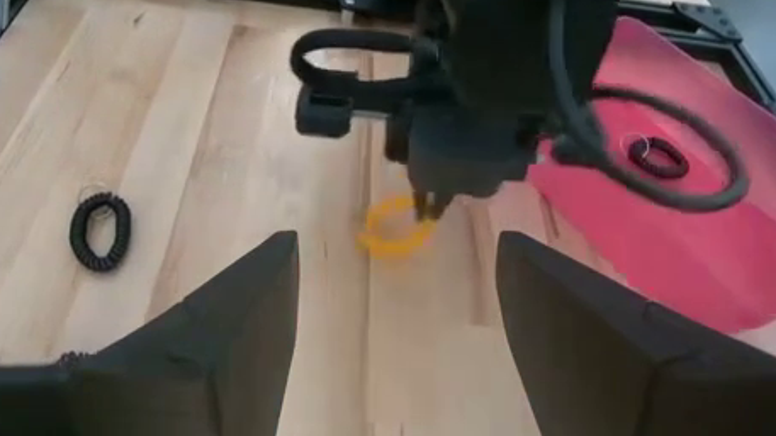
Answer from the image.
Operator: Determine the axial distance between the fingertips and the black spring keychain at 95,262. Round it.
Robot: 21 cm or so.
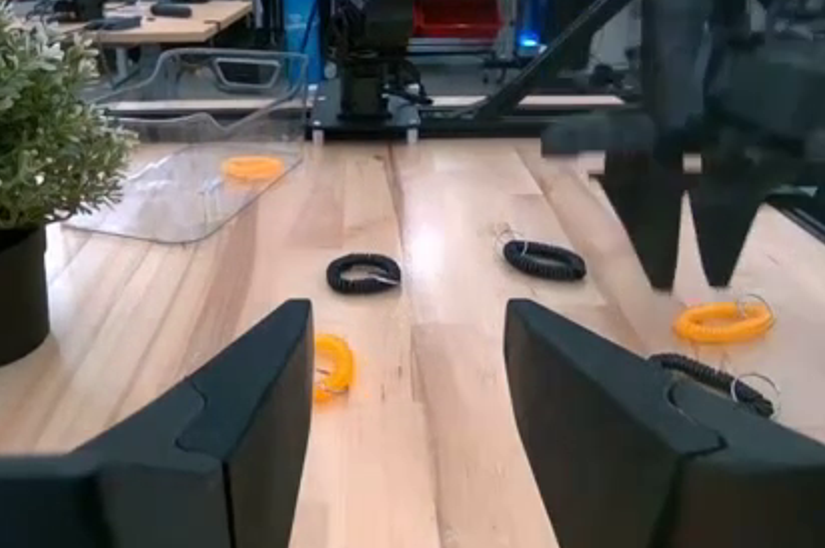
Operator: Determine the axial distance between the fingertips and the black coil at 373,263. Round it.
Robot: 35 cm or so.
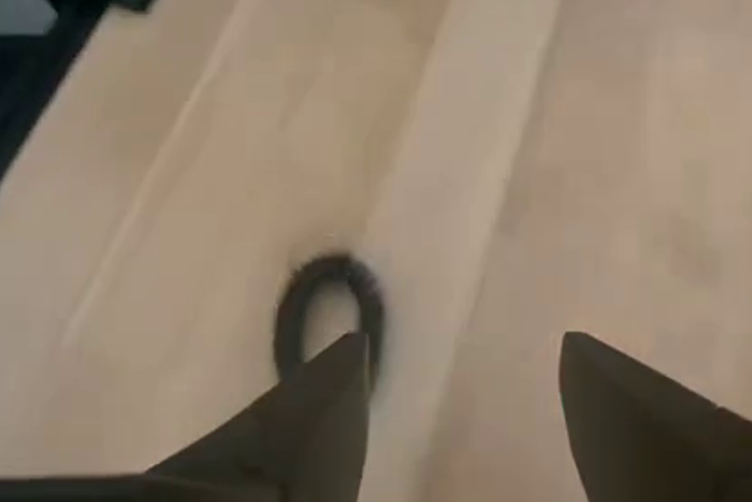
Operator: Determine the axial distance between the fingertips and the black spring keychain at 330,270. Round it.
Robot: 10 cm or so.
